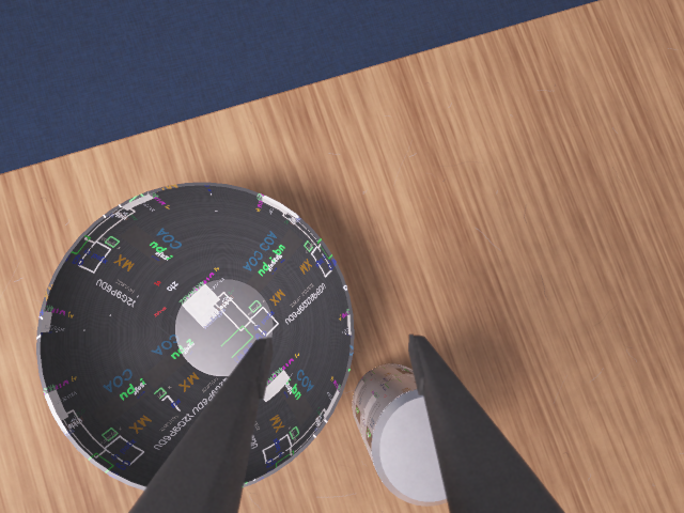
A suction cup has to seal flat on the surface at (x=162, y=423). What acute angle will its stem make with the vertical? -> 52°
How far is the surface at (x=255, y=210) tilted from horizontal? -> 69°
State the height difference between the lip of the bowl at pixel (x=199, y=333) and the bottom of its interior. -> 9cm
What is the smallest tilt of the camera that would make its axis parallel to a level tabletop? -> 82°
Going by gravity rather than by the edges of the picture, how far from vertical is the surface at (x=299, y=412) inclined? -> 29°
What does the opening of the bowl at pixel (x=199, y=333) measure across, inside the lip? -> 19cm
